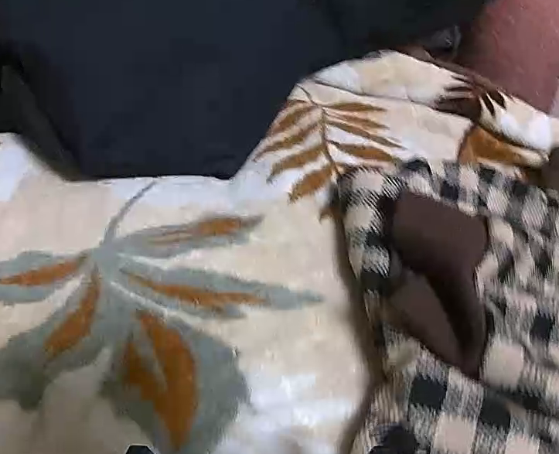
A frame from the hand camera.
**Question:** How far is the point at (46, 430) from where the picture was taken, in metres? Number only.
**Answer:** 0.144

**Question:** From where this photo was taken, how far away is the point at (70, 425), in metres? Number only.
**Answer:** 0.146

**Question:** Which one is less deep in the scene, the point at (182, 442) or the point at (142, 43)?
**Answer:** point at (182, 442)

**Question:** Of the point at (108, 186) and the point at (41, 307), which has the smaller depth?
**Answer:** point at (41, 307)

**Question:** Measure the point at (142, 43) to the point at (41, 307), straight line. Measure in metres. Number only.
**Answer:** 0.157

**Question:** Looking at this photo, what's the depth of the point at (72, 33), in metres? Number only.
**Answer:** 0.241

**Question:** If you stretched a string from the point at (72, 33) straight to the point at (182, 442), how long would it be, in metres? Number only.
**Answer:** 0.227

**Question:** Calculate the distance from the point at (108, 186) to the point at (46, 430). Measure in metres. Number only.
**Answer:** 0.151

